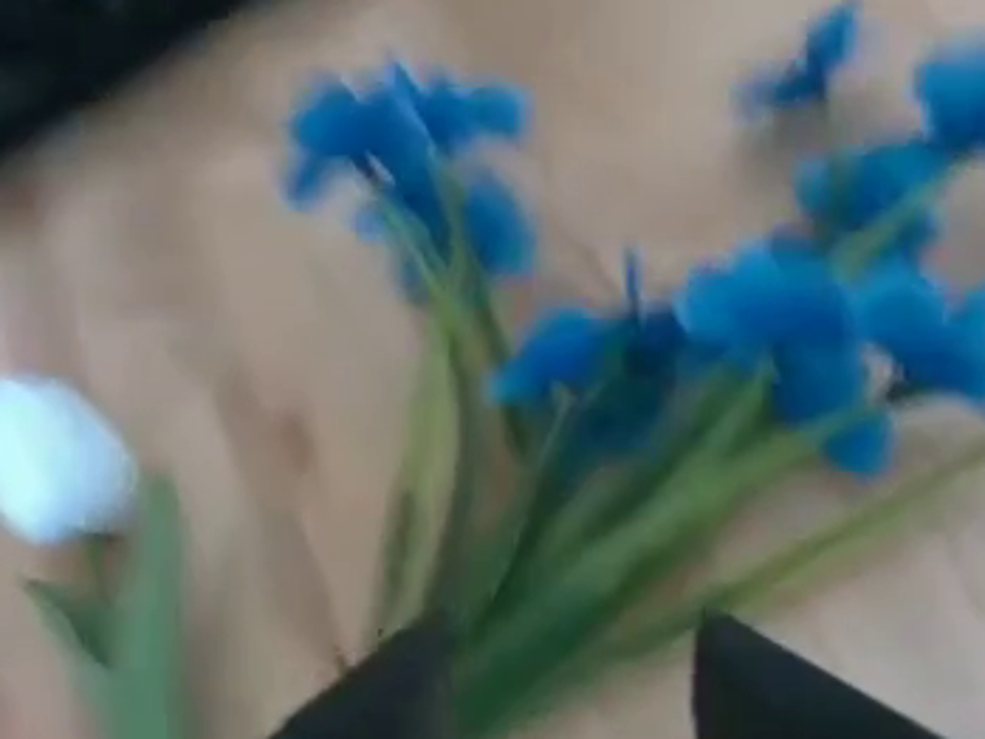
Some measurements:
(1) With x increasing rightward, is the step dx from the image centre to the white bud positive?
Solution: No
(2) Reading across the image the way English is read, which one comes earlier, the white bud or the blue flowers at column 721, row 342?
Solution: The white bud
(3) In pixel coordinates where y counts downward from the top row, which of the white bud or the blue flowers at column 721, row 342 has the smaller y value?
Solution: The blue flowers
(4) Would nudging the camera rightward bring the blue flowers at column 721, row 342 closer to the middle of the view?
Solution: Yes
